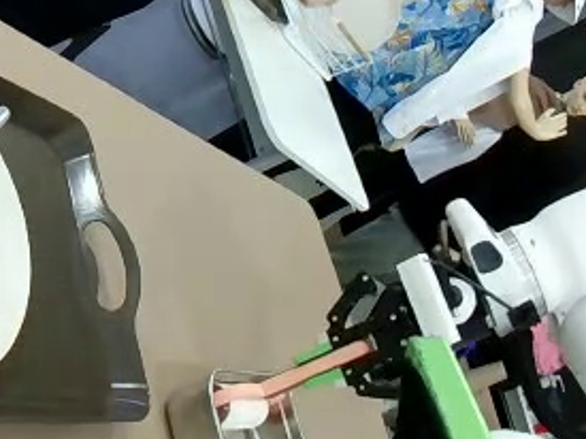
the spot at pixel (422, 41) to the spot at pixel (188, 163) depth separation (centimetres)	123.8
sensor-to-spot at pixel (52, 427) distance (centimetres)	53.4
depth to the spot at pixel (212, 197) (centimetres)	98.1
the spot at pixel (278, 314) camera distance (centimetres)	102.0
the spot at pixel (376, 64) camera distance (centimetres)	227.3
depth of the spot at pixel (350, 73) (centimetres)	232.3
